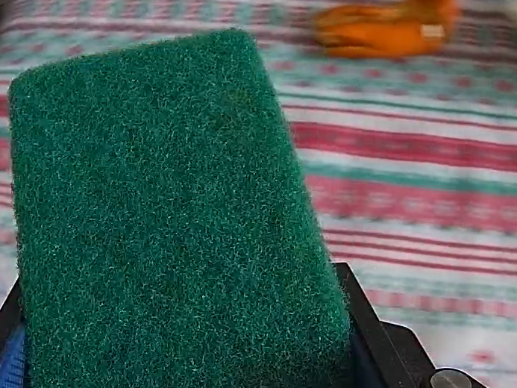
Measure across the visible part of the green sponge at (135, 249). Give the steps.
True size ≈ 6.1 cm
Edges: (19, 271), (316, 217)
Apparent size = √((316 - 19)² + (271 - 217)²) = 302 px
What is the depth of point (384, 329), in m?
0.086
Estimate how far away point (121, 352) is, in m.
0.089
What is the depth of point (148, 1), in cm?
25.6
